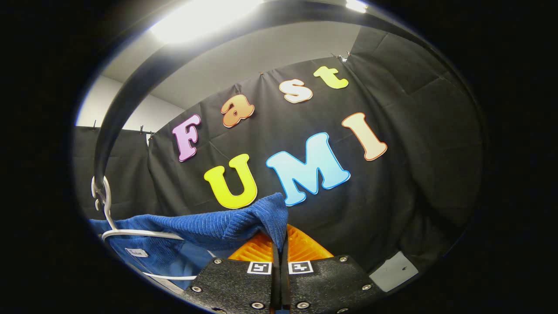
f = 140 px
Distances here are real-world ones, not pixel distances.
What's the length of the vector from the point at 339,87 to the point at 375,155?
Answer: ~57.7 cm
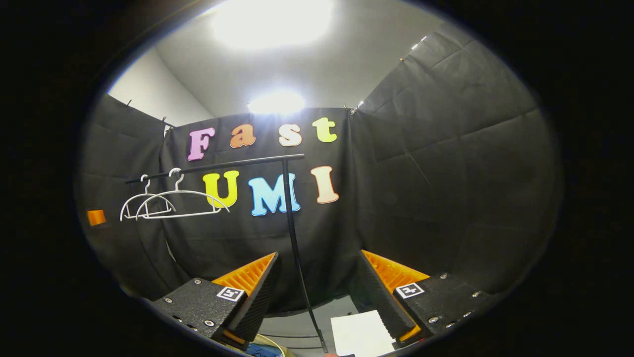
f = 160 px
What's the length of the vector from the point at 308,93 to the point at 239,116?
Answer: ~219.7 cm
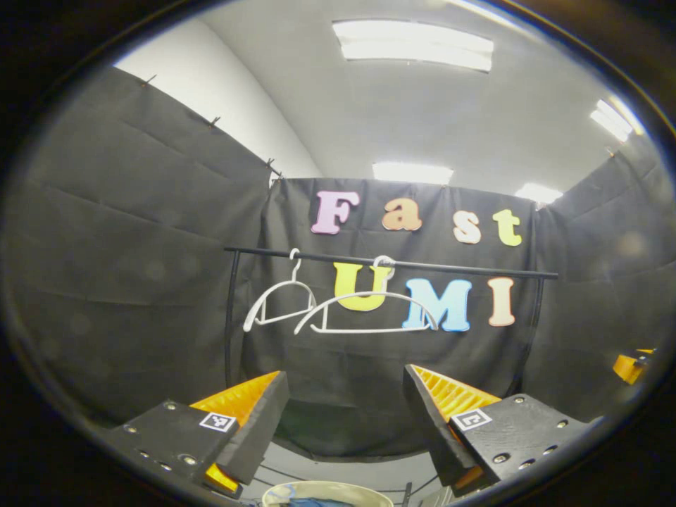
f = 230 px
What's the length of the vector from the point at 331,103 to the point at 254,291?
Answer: ~251.2 cm
